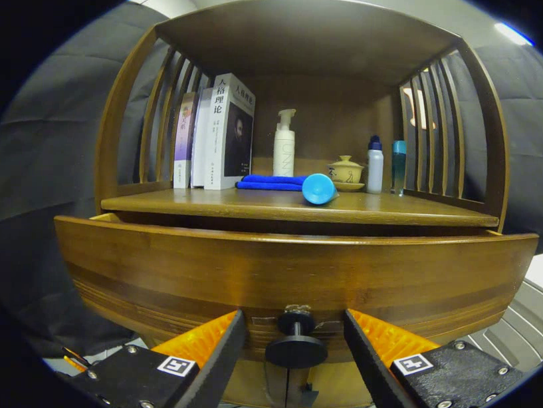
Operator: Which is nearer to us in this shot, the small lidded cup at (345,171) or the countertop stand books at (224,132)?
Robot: The countertop stand books is nearer the lens.
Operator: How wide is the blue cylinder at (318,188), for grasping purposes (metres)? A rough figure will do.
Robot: I'd put it at 0.03 m.
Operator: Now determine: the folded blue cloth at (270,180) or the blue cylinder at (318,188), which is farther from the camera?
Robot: The folded blue cloth is farther.
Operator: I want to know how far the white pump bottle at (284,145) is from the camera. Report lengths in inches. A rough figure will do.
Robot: Maybe 16 in.
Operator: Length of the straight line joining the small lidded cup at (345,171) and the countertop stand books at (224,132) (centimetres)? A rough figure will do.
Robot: I'd say 24 cm.
